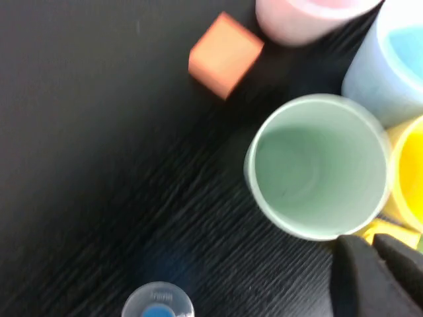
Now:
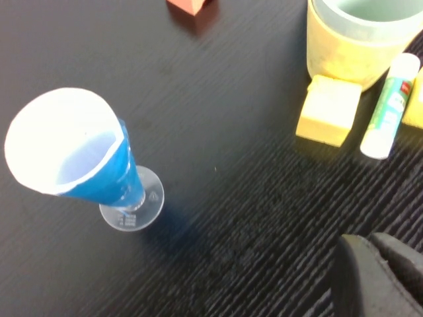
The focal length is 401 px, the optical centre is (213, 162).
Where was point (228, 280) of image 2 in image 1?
out of view
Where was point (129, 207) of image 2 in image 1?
out of view
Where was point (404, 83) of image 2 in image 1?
out of view
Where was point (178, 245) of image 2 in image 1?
out of view
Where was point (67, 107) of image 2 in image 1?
out of view
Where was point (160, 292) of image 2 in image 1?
out of view
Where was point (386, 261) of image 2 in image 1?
on the gripper
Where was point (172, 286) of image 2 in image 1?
out of view
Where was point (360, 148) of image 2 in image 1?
hidden
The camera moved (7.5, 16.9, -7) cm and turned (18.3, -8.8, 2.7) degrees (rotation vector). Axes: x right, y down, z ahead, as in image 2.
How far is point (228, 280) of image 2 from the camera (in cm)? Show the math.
In image 1: out of view, so can't triangulate
Depth: about 29.4 cm
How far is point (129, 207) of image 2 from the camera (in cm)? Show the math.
In image 1: out of view, so can't triangulate
Depth: about 30.1 cm
